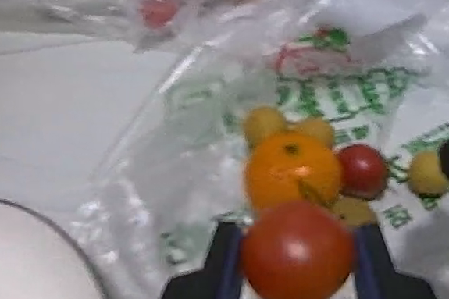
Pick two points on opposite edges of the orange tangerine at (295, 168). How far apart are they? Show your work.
Actual span ≈ 4.4 cm
Opposite edges: (245, 173), (340, 165)
Apparent span = sqrt((340 - 245)^2 + (173 - 165)^2) = 95 px
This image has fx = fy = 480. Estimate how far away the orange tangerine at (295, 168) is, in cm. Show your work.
Depth = focal length * actual span / apparent span = 480 * 4.4 / 95 = 22.2 cm
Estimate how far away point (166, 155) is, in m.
0.230
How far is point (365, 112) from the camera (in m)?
0.292
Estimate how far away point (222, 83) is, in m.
0.254
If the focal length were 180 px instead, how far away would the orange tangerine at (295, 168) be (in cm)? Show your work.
Depth = focal length * actual span / apparent span = 180 * 4.4 / 95 = 8.3 cm
